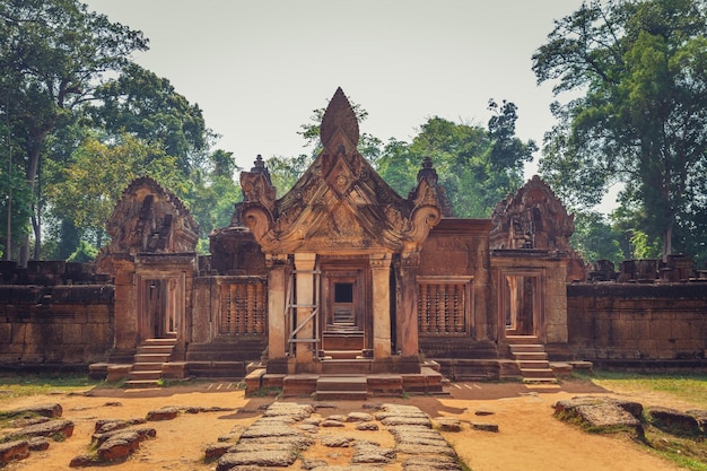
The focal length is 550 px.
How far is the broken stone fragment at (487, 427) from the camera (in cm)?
770.3
